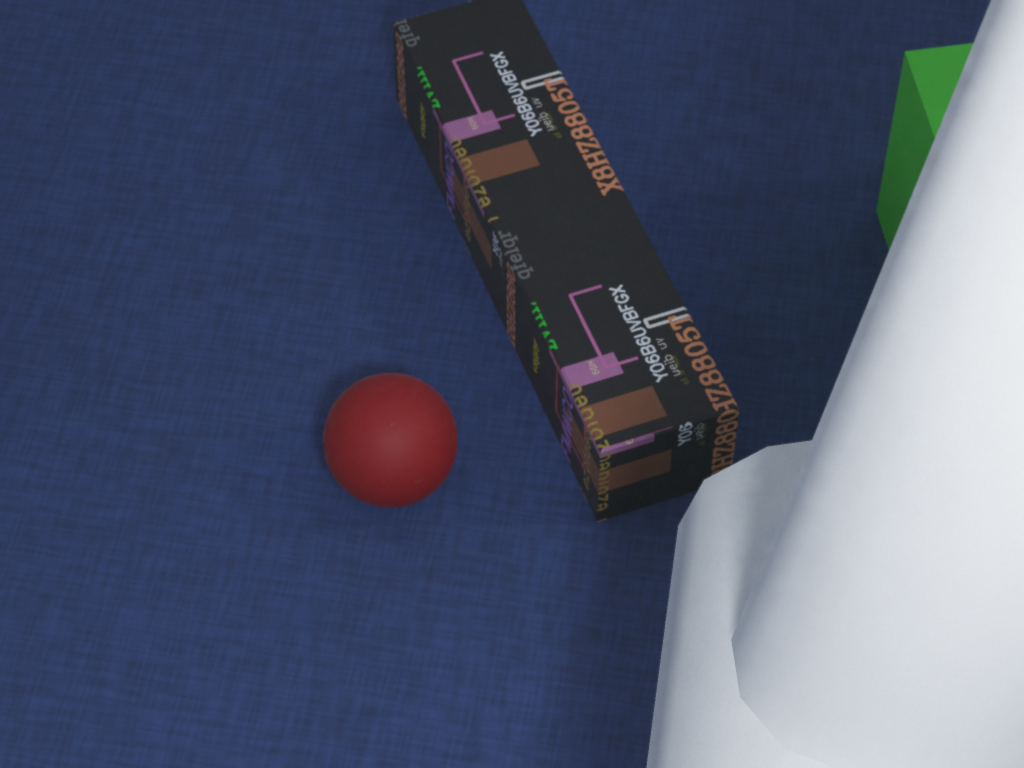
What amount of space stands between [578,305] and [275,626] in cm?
13.0

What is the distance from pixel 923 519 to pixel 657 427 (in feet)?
1.05

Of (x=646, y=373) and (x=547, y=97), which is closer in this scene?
(x=646, y=373)

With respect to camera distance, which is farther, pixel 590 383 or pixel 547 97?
pixel 547 97

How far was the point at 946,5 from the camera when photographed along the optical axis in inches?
35.12

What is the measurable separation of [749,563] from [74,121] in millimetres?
405

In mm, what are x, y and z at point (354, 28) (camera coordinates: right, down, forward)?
(-54, -122, 885)

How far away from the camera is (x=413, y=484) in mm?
746

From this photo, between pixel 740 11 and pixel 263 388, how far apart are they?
22.4 centimetres

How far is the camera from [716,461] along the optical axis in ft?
2.50

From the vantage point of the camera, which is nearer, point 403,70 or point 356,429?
point 356,429

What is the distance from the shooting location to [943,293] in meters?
0.39

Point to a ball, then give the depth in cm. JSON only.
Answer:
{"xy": [390, 440], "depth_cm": 74.0}

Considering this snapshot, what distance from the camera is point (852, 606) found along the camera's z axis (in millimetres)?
451

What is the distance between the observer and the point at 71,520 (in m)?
0.77

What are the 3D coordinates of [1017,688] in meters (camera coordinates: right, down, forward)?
(0.089, 0.053, 0.452)

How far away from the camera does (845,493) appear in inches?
17.34

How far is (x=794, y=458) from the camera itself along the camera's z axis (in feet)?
1.77
